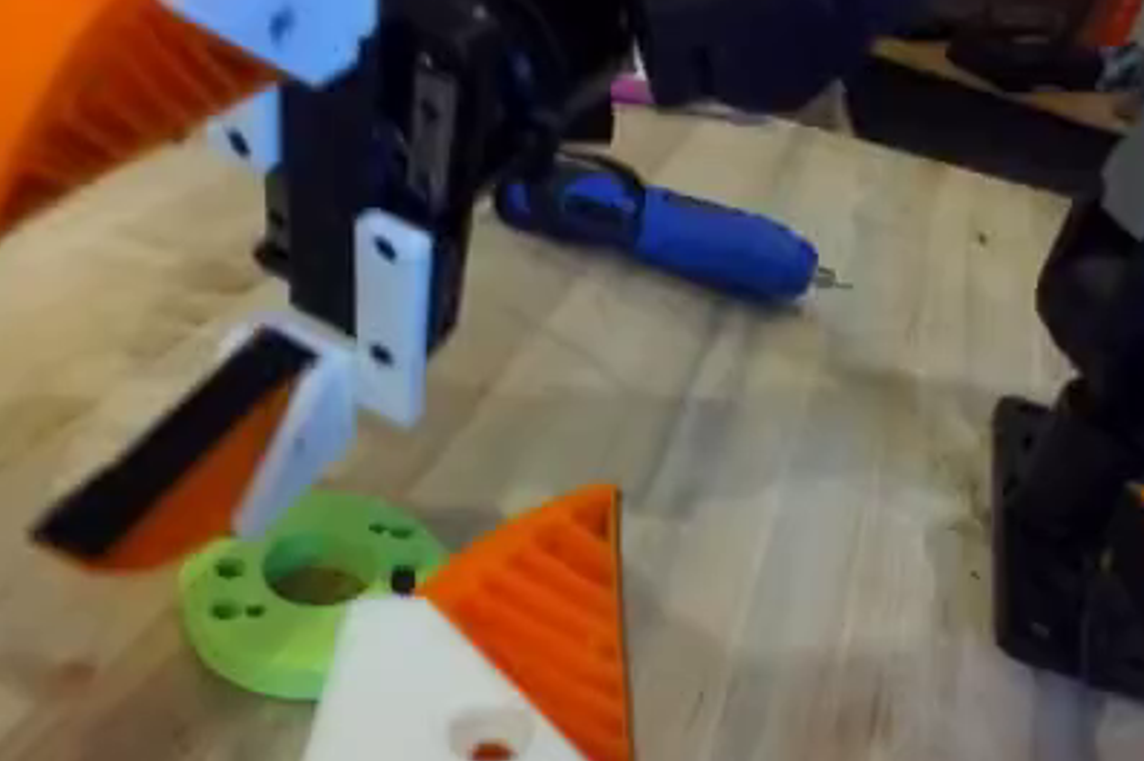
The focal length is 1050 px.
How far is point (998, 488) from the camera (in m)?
0.502
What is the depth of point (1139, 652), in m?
0.413
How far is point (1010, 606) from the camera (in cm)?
42.8
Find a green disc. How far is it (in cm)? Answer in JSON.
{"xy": [272, 586], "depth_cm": 37.0}
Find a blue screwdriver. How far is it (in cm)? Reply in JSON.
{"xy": [586, 203], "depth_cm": 62.1}
